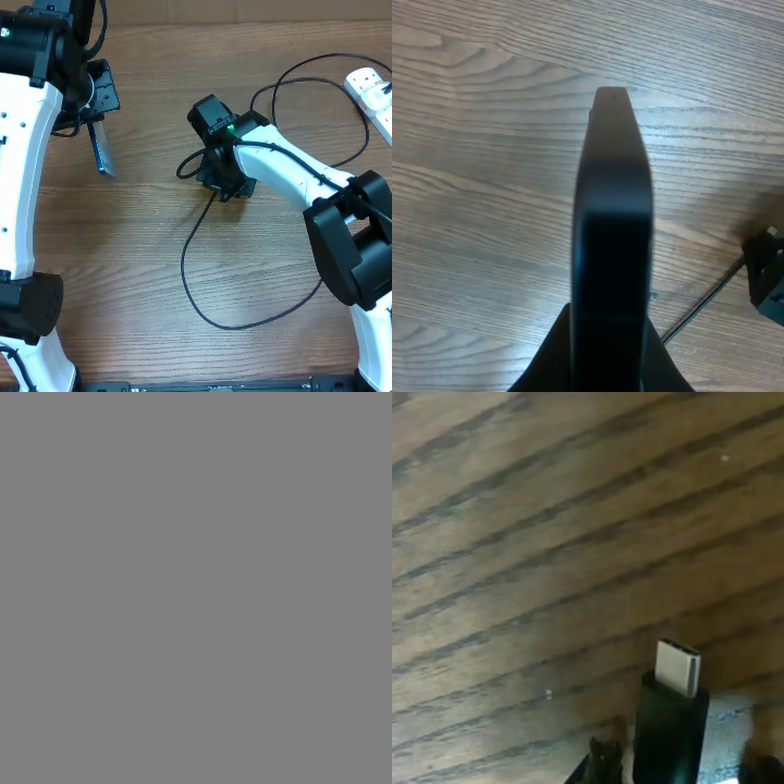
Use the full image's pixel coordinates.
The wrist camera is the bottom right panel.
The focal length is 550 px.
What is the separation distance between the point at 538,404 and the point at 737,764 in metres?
0.07

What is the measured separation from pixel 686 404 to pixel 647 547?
0.02 metres

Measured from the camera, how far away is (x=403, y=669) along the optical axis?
10.6cm

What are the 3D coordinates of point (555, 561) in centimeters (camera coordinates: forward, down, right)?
(9.1, -0.4, -0.5)

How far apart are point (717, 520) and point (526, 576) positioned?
0.03 metres

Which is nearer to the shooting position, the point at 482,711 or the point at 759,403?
the point at 759,403

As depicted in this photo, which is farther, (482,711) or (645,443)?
(482,711)

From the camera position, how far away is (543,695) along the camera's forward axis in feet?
0.33

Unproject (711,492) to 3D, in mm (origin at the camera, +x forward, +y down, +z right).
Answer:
(80, -14, 18)

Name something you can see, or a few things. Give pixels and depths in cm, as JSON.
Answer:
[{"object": "charger", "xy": [672, 723], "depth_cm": 8.6}]

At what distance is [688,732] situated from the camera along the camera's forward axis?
8.6cm

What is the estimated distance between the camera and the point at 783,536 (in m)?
0.08

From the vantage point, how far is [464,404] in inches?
3.40

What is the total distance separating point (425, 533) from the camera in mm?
95

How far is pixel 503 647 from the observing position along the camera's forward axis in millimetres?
99

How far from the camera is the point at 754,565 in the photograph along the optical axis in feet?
0.27

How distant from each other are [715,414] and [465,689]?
6.4cm
